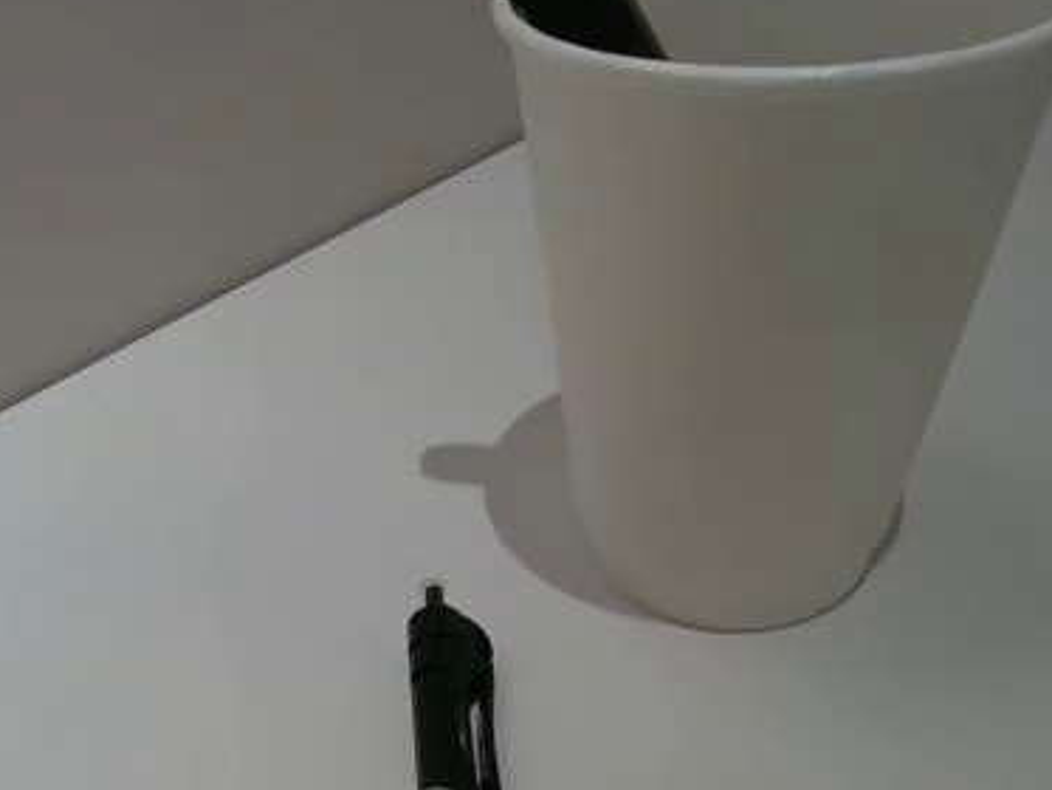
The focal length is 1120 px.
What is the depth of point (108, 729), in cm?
21.6
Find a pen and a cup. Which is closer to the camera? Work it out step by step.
Pen: pixel (447, 647), depth ≈ 20.9 cm
Cup: pixel (774, 207), depth ≈ 15.0 cm
Depths: 15.0 < 20.9
Closer to the camera: cup
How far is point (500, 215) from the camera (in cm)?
35.0
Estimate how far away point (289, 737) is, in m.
0.212
